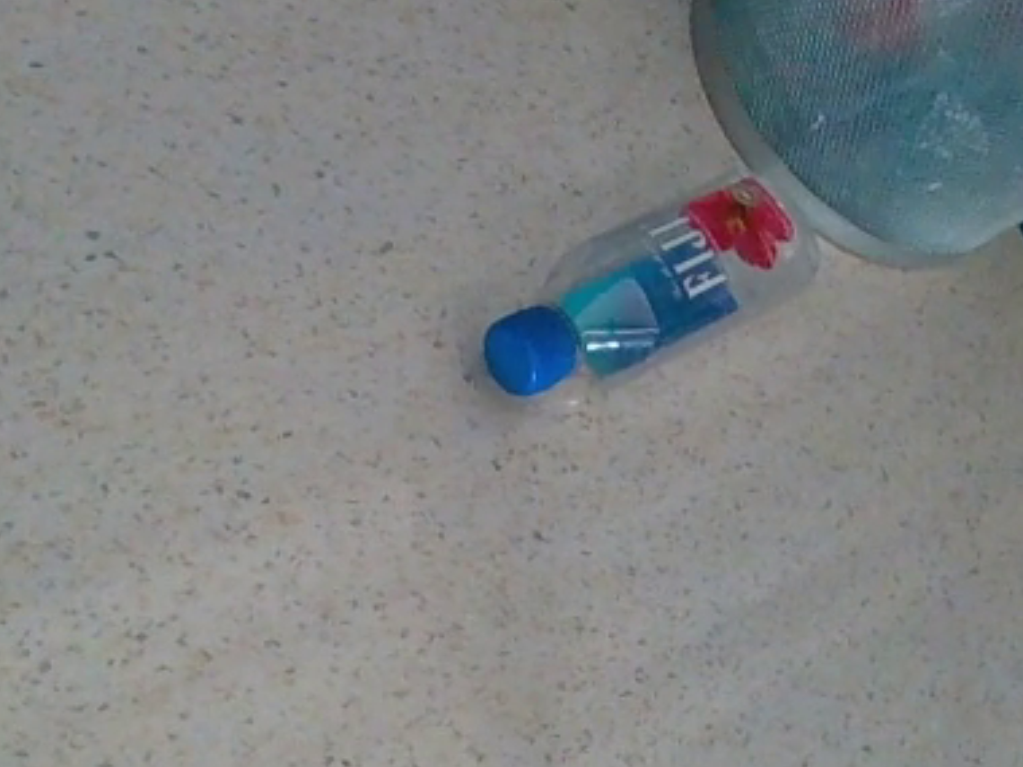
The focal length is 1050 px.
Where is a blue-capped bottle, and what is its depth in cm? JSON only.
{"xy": [687, 267], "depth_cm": 40.5}
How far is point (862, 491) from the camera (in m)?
0.487
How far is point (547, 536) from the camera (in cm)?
40.5
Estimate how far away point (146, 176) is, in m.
0.379
